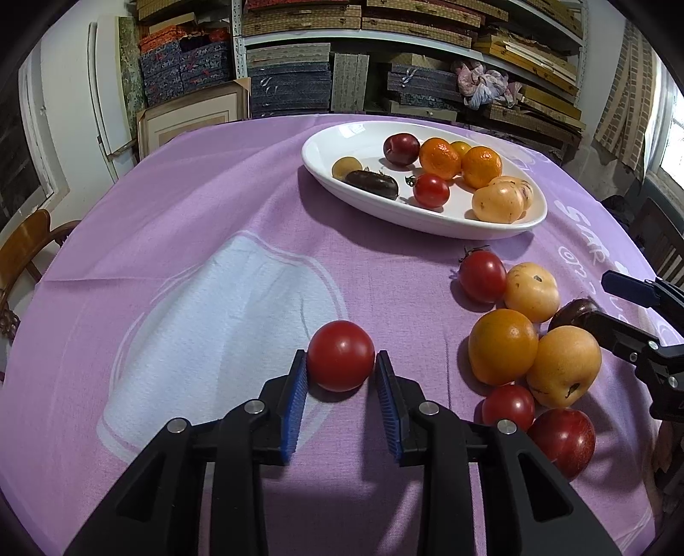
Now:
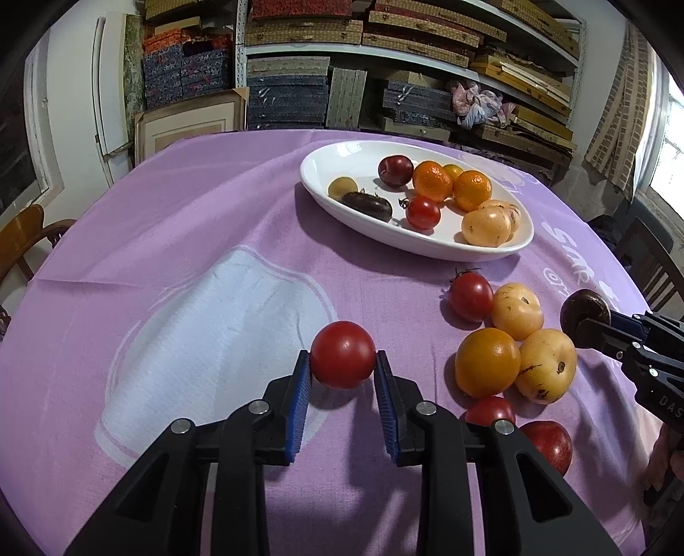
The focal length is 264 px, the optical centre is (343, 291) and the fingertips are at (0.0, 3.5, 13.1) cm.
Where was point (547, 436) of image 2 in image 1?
[570, 426]
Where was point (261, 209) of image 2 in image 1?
[264, 194]
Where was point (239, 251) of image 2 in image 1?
[240, 237]
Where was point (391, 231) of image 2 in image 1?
[398, 209]
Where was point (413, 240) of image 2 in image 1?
[421, 218]
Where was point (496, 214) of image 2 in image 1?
[507, 189]
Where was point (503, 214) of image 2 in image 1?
[514, 189]
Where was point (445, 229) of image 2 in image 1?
[455, 207]
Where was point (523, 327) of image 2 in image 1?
[539, 308]
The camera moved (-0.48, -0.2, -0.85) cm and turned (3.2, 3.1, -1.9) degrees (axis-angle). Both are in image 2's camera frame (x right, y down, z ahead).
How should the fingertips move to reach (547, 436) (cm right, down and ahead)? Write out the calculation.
Same point in image 1: (570, 426)
Lens distortion: too large to triangulate
Estimated depth ≈ 8.1 cm
Right of the camera ≈ 9.6 cm
Down from the camera ≈ 6.8 cm
From the fingertips = (right, down, depth) − fingertips = (9.6, 6.8, 8.1) − (0.0, 3.5, 13.1) = (9.6, 3.3, -5.0) cm
Between the fingers? no
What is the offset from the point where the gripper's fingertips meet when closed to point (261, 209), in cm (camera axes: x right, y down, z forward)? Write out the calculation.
Same point in image 1: (264, 194)
Lens distortion: small
Without the rotation = (264, 194) rotated by (-3.2, -3.1, 1.9) degrees = (253, 206)
Shift in x = 253 − 261 = -8 px, too small to triangulate
Estimated depth ≈ 23.4 cm
Right of the camera ≈ -7.8 cm
Down from the camera ≈ -7.8 cm
From the fingertips = (right, down, depth) − fingertips = (-7.8, -7.8, 23.4) − (0.0, 3.5, 13.1) = (-7.8, -11.3, 10.3) cm
Between the fingers? no
